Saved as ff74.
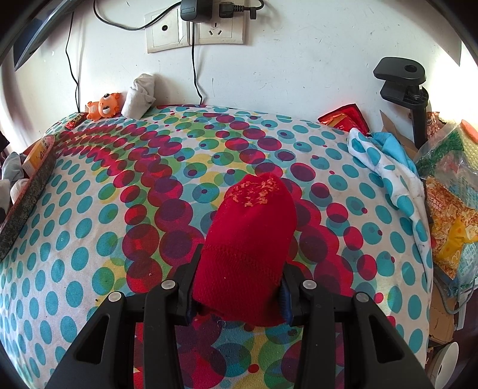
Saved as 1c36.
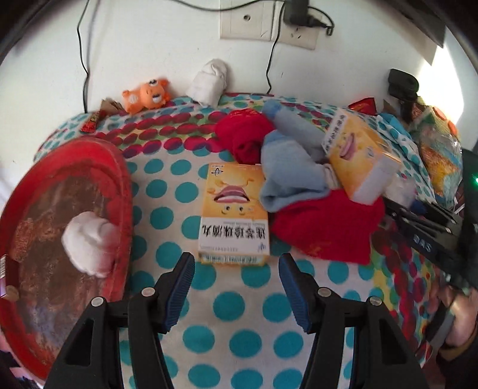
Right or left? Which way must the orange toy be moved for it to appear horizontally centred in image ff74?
right
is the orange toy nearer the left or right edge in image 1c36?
left
